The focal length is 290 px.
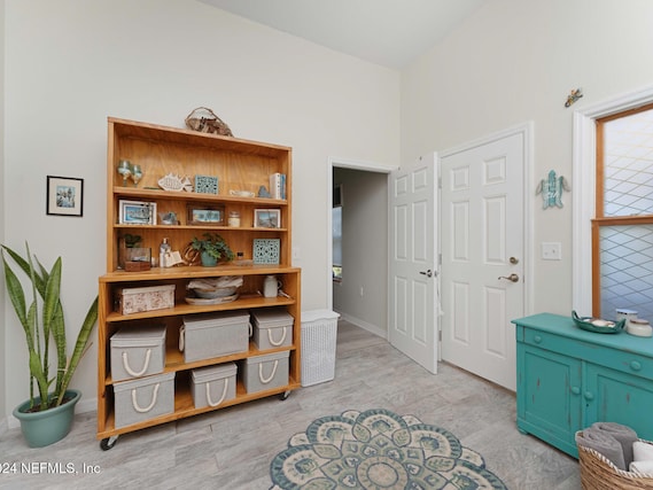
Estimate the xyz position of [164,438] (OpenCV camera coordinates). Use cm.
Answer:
(-99, 119, 186)

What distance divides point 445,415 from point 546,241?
1.43m

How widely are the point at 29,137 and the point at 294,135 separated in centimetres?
186

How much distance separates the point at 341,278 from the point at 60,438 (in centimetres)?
350

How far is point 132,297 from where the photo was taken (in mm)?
1888

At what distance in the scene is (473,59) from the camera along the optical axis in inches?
99.8

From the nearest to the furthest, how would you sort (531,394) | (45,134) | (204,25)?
(531,394) → (45,134) → (204,25)

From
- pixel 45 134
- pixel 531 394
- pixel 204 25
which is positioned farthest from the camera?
pixel 204 25

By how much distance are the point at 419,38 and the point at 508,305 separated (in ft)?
8.62

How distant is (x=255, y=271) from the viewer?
2.14 m

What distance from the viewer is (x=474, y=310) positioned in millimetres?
2555

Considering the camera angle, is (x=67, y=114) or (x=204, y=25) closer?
(x=67, y=114)

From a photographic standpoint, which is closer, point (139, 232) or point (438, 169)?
point (139, 232)

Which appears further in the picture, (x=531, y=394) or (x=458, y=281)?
(x=458, y=281)

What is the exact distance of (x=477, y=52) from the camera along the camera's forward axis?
8.17 feet

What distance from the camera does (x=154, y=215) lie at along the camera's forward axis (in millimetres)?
2217

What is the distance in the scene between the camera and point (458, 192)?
2.68 meters

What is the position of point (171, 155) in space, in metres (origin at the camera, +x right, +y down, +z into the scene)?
(-1.20, -0.70, 2.35)

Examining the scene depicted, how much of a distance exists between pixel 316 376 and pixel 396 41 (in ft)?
10.7

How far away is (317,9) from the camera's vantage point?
2.48 meters

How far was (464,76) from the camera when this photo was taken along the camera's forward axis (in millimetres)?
2628

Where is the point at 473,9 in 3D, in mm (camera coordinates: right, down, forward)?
(1275, -2030, 2460)

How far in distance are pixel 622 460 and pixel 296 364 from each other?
1.86 m
